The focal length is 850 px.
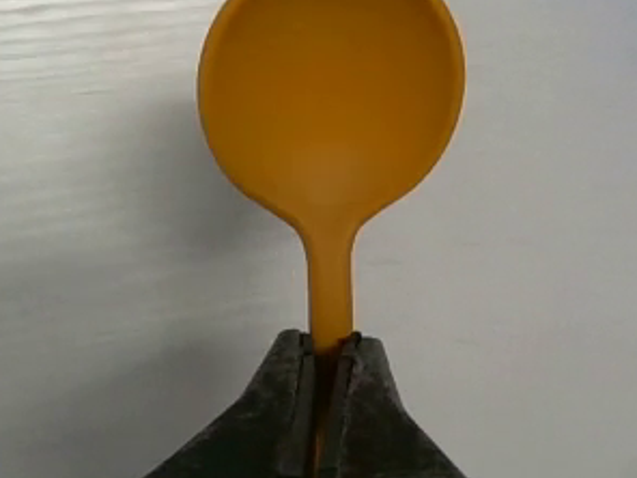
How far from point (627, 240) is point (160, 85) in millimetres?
140

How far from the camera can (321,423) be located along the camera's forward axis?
11.2 centimetres

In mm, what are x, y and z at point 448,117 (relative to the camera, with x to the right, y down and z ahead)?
(21, -19, 134)

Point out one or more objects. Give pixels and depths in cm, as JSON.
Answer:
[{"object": "spoon", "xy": [332, 82], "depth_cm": 13.5}]

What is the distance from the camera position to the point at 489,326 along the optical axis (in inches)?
9.13

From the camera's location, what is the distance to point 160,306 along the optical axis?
203mm

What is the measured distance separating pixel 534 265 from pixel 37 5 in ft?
0.47

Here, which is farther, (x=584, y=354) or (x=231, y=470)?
(x=584, y=354)

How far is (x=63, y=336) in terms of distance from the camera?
0.645 ft

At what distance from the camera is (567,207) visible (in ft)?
0.77

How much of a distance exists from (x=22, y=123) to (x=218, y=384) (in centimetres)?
7.6

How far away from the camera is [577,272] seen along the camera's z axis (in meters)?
0.24

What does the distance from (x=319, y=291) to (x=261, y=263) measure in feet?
0.23

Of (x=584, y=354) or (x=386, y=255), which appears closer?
(x=386, y=255)

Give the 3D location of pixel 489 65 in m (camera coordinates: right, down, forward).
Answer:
(0.045, -0.046, 0.222)

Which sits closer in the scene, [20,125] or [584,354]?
[20,125]

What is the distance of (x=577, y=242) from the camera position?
9.35 inches

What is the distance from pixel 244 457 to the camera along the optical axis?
90 millimetres
